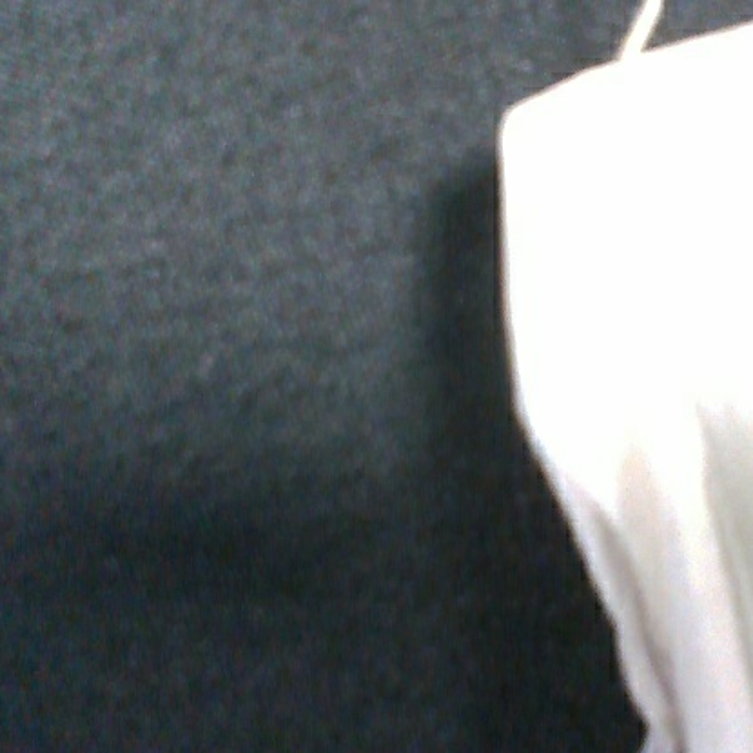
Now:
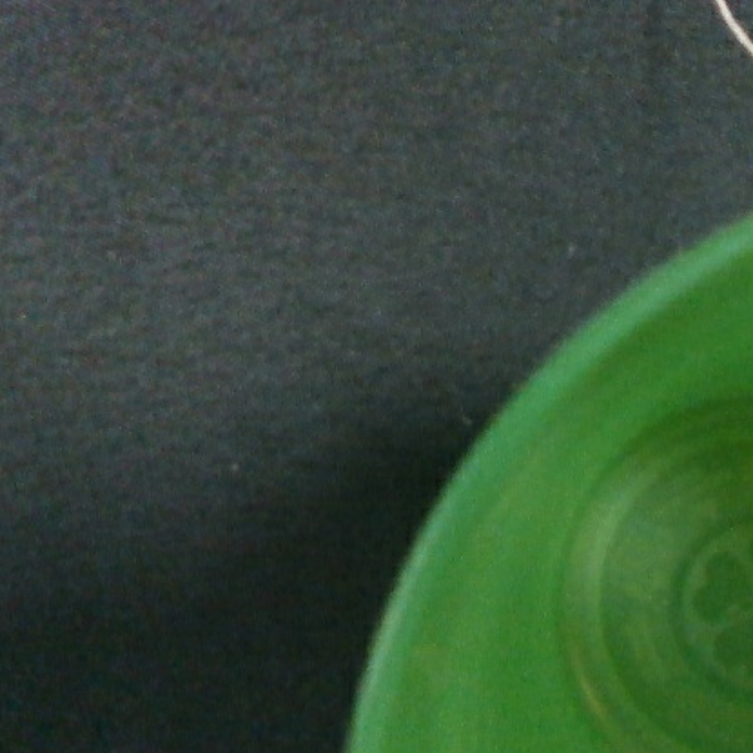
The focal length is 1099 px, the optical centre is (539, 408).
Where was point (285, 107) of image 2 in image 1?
out of view
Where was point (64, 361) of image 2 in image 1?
out of view
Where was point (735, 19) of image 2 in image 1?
out of view
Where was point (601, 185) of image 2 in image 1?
out of view
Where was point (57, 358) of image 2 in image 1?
out of view
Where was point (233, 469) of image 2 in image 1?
out of view
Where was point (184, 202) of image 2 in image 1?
out of view
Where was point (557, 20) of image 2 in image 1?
out of view
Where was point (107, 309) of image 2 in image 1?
out of view
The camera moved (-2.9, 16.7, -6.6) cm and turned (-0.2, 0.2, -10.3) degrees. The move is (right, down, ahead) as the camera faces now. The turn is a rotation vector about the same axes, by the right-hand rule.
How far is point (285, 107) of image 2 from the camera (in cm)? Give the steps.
In image 1: out of view, so can't triangulate
Depth by eye ≈ 14.2 cm
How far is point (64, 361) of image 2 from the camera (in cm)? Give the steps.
In image 1: out of view, so can't triangulate
Depth by eye ≈ 14.3 cm
